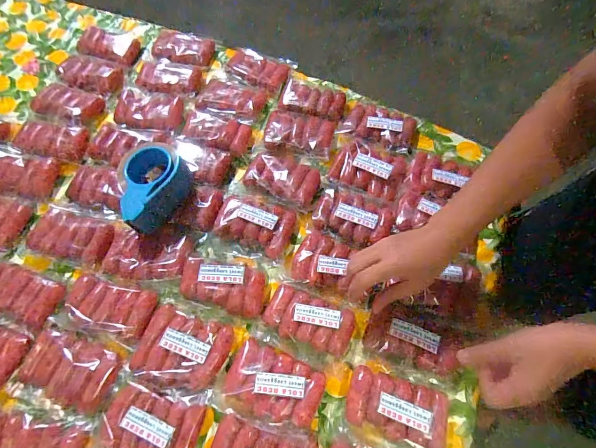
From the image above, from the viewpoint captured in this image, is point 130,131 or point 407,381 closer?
point 407,381

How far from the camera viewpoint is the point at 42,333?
512mm

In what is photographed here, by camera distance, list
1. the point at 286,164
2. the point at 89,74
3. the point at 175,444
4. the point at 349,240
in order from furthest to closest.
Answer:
1. the point at 89,74
2. the point at 286,164
3. the point at 349,240
4. the point at 175,444

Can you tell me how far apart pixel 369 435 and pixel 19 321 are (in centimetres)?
53.5

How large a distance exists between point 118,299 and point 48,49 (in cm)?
64.2

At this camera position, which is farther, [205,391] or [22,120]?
[22,120]

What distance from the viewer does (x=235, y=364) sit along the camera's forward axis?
49.8cm

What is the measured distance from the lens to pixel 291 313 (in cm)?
51.6

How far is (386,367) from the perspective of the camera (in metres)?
0.49

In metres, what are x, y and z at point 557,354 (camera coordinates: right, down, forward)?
(0.306, 0.154, 0.408)

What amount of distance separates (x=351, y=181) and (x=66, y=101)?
588mm

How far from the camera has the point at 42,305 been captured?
0.53m

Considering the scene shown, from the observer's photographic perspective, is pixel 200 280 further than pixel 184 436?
Yes

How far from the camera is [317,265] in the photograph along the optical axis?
54.4 cm

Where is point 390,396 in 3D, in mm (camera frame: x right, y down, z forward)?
(124, 230, 463)

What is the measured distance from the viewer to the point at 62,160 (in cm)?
65.1

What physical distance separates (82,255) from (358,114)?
21.85 inches

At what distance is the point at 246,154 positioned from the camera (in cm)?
66.5

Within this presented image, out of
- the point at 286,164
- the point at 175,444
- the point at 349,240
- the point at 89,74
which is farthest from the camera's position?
the point at 89,74

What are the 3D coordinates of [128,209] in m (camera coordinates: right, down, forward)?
(-0.264, -0.022, 0.540)

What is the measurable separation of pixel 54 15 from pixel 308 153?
71.9 cm

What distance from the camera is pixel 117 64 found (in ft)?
2.42

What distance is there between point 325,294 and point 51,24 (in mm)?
891
